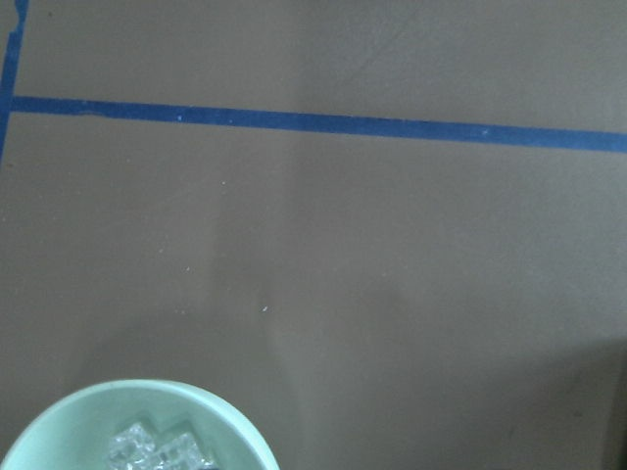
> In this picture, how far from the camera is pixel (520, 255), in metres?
about 0.235 m
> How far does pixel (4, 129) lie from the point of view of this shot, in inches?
about 10.8 in
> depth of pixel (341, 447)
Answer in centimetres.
about 23.5 cm
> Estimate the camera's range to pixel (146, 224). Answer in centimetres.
about 25.8 cm
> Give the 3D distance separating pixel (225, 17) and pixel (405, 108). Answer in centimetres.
about 11.8 cm
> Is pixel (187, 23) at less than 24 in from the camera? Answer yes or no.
yes
